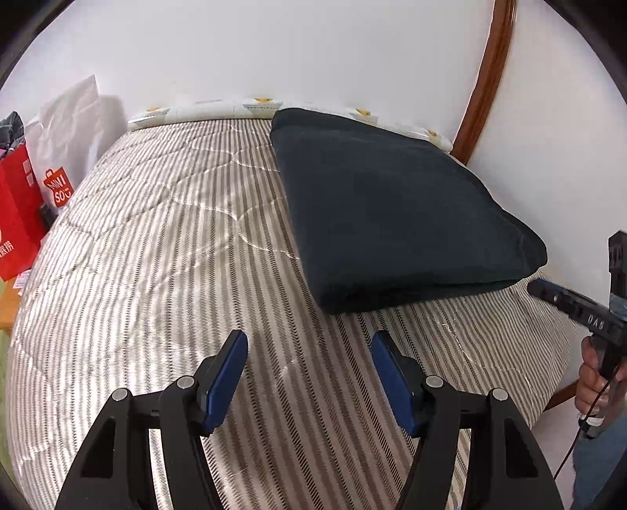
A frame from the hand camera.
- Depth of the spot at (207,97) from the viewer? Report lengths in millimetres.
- 379mm
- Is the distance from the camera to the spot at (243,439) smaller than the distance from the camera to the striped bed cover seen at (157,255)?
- yes
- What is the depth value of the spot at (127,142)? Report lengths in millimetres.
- 303mm
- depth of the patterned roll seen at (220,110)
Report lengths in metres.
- 0.38m
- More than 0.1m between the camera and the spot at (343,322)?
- yes
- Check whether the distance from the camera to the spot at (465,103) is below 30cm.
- no
